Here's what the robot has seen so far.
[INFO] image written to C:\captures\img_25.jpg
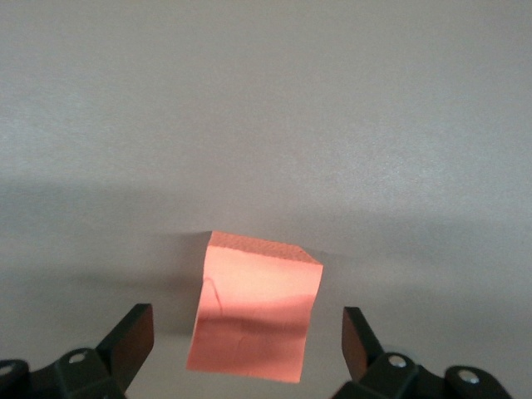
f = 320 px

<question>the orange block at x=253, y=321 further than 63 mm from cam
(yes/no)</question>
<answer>yes</answer>
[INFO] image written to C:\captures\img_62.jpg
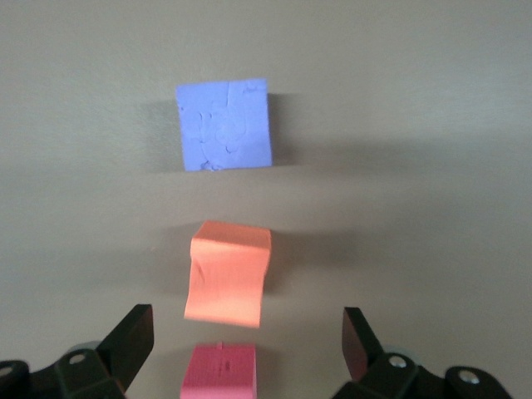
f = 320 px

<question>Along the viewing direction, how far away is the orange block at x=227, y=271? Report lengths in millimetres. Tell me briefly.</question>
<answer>Around 240 mm.</answer>
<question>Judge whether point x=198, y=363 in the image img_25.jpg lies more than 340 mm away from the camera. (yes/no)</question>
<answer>no</answer>
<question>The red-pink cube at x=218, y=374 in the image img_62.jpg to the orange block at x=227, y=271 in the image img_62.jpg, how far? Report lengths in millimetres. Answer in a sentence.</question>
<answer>My estimate is 107 mm.</answer>
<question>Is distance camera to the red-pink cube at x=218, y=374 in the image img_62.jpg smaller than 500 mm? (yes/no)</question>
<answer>yes</answer>
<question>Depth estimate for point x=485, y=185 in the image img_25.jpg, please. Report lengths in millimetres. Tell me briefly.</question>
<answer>Somewhere near 229 mm.</answer>
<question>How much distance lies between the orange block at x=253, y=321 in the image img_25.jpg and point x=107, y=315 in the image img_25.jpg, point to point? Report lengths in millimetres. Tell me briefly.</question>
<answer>Straight line: 110 mm.</answer>
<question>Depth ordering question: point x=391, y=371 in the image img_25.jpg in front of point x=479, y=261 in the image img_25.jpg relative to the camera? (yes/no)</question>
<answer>yes</answer>
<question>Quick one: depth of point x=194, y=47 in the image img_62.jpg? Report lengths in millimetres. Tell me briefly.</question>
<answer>Roughly 264 mm.</answer>
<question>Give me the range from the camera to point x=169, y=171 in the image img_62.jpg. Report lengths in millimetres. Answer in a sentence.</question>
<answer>Its depth is about 284 mm.</answer>
